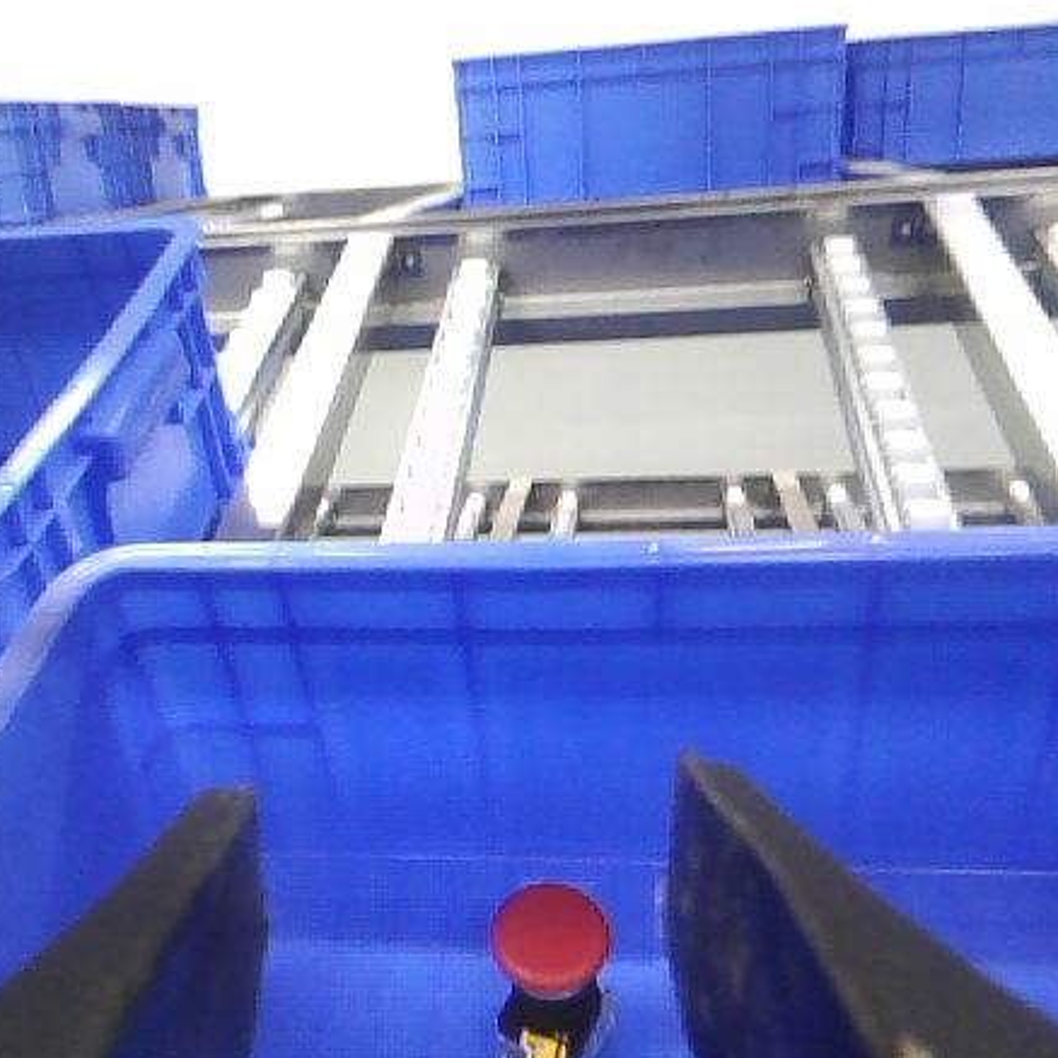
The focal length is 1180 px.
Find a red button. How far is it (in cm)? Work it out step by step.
Location: (551, 938)
Endpoints: (493, 939), (609, 939)
Size in the image = 609 − 493 = 116 px
Physical size ≈ 3.7 cm
Distance from the camera = focal length × physical size ÷ size in the image = 1180 × 3.7 ÷ 116 = 37.6 cm
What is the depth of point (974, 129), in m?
1.50
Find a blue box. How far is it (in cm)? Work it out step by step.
Location: (713, 112)
Endpoints: (459, 133), (842, 103)
Size in the image = √((842 − 459)² + (133 − 103)²) = 384 px
Physical size ≈ 40.3 cm
Distance from the camera = focal length × physical size ÷ size in the image = 1180 × 40.3 ÷ 384 = 123.8 cm
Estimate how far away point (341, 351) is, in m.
0.87
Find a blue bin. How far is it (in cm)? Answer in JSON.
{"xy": [981, 711], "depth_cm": 41.4}
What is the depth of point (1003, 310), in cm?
81.0
